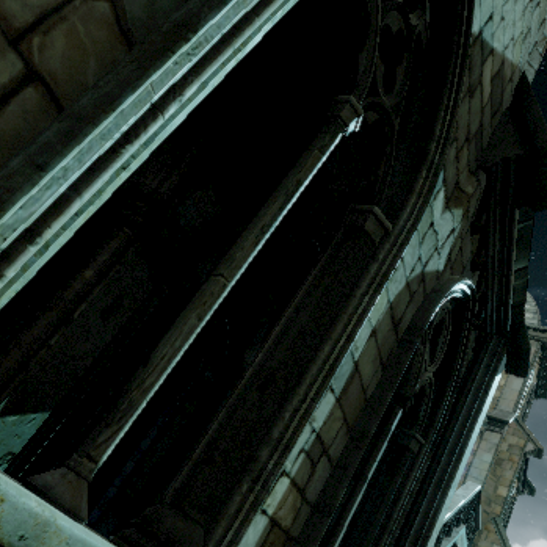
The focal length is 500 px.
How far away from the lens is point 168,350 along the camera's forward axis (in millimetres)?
2239

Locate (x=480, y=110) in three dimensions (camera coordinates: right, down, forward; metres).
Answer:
(1.96, -1.48, 5.33)

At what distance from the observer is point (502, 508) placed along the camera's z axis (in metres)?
20.0

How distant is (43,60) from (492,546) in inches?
906

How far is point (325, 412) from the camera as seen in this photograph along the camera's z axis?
3.55 metres

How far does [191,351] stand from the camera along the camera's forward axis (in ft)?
36.1

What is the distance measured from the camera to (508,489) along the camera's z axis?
2051 centimetres

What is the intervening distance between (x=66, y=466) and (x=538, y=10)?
6.86m

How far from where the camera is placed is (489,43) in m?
5.16

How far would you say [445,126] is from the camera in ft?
14.0

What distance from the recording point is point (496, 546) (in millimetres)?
19022

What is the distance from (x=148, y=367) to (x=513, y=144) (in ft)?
15.6

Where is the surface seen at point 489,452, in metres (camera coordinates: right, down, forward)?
(9.31, 7.84, 21.24)

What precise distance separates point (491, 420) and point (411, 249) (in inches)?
802

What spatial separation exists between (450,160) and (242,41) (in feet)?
10.4

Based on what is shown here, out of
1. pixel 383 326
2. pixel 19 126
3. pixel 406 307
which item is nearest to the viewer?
pixel 19 126

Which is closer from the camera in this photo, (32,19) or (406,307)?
(32,19)

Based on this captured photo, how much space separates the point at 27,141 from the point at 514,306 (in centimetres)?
698

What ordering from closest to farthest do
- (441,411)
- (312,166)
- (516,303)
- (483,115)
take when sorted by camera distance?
(312,166), (483,115), (441,411), (516,303)

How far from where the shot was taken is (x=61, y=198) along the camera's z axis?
157 cm

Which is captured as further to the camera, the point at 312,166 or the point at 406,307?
the point at 406,307

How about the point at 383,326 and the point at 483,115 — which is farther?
the point at 483,115

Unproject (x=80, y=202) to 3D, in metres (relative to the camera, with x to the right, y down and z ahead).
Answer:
(-0.61, -0.21, 1.60)
